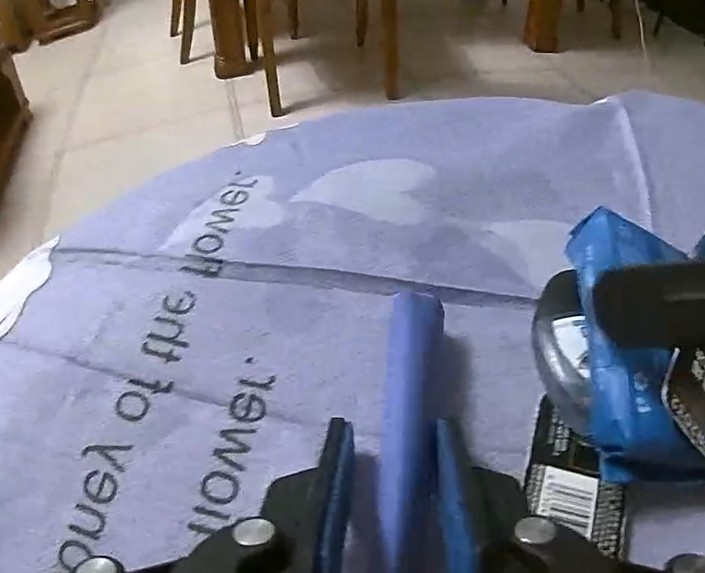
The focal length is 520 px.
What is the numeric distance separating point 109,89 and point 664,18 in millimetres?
2952

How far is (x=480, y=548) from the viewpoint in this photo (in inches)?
2.87

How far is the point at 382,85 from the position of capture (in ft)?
5.500

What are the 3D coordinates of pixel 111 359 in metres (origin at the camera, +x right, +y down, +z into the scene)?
(-0.069, 0.020, 0.136)

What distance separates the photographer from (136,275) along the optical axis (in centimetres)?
15.4

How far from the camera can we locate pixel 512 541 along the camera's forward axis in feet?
0.241

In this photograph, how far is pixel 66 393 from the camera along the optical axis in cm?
12.8

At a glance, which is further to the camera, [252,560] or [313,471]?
[313,471]

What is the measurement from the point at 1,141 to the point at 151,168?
0.640 m

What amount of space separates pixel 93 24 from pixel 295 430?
9.906ft

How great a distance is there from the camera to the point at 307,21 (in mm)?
2036

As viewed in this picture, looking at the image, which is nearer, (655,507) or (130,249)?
(655,507)

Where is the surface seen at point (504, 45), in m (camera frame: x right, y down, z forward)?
(0.616, -1.016, 1.952)

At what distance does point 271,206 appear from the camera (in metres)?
0.173

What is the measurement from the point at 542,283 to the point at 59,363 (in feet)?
0.488

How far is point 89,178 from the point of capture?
1.416 meters

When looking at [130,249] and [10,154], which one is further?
[10,154]

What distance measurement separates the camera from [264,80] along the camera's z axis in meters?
1.741

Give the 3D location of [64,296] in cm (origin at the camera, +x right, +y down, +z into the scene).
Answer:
(-9.3, 0.2, 14.9)

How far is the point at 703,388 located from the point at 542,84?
1.894 meters

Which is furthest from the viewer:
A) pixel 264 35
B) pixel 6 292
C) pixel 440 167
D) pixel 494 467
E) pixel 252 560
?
pixel 264 35

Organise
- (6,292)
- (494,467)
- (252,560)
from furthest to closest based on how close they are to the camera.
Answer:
1. (6,292)
2. (494,467)
3. (252,560)

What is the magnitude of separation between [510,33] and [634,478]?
2.360 metres
